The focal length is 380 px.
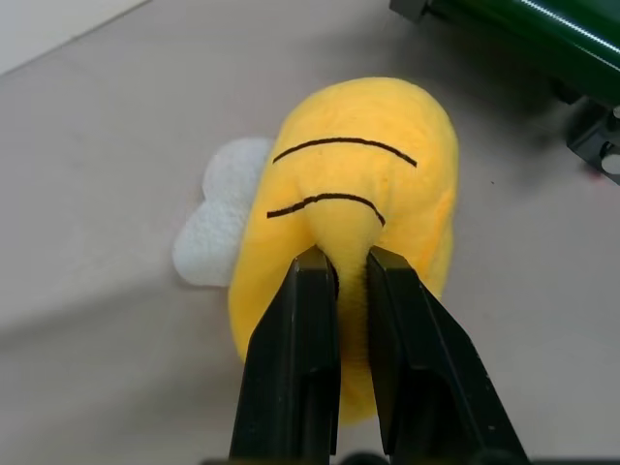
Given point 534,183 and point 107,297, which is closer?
point 107,297

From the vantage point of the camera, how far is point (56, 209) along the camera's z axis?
0.408ft

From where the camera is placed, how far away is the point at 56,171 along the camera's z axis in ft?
0.426

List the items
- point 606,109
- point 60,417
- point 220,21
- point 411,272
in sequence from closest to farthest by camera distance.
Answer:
point 411,272
point 60,417
point 606,109
point 220,21

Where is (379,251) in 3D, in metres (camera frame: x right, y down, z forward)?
(0.016, 0.004, 0.090)

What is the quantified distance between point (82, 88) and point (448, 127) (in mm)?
136

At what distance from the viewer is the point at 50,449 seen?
102 mm

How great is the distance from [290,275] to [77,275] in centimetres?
7.9

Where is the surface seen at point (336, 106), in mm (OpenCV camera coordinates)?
(8, -36, 106)

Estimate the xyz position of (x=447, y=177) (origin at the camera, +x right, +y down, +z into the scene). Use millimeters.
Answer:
(38, -16, 106)

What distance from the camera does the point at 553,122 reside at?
0.609 ft

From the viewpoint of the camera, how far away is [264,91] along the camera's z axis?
0.164m

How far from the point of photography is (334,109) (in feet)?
0.346

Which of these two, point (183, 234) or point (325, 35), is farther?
point (325, 35)

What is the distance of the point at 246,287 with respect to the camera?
106 mm

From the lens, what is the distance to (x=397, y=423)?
66 millimetres

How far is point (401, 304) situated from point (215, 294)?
71 mm

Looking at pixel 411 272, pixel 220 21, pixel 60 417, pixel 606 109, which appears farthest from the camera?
pixel 220 21

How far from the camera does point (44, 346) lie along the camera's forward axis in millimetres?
108

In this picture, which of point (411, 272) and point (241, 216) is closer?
point (411, 272)

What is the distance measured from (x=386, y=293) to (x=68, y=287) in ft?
0.322

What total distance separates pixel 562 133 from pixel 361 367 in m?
0.172

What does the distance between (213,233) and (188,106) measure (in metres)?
0.062
